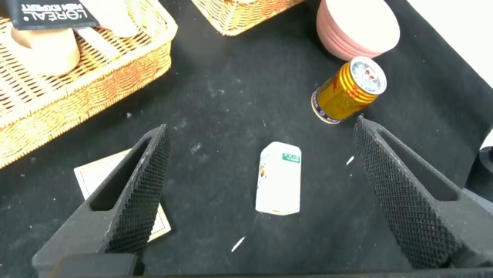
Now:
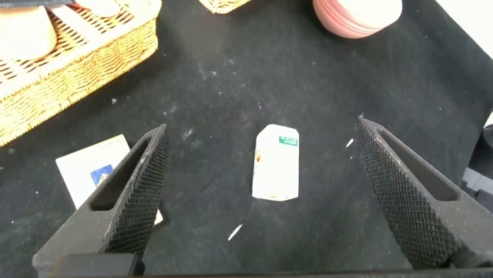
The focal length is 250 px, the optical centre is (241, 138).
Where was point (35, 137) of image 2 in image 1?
[55, 147]
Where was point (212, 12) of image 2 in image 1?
[222, 34]
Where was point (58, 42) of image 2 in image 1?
[80, 59]
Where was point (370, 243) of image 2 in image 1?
[368, 260]
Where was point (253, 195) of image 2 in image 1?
[256, 209]
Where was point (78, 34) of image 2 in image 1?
[98, 52]
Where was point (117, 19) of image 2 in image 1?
[135, 39]
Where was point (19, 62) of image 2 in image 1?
[45, 77]
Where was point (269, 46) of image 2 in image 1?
[274, 67]
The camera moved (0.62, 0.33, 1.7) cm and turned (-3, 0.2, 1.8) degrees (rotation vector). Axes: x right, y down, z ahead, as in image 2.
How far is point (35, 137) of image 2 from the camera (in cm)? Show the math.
Match in image 1: (55, 147)
Lens distortion: small
Corrected for the turn = (55, 147) rotated by (3, -0.2, -1.8) degrees = (54, 140)
Disparity in x = 54 - 35 = 19 px
Pixels from centre = 54 - 241 = -187 px
Depth = (focal length × move right - pixels from centre × move ahead) / disparity = (250 × 0.62 - (-187) × 1.7) / 19 = (155 - (-317.9)) / 19 = 472.9 / 19 = 24.9 cm
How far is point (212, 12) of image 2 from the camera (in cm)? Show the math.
Match in image 1: (222, 34)
Lens distortion: small
Corrected for the turn = (222, 34) rotated by (3, -0.2, -1.8) degrees = (217, 19)
Disparity in y = 19 - 12 = 7 px, too small to triangulate
Depth ≈ 36.5 cm
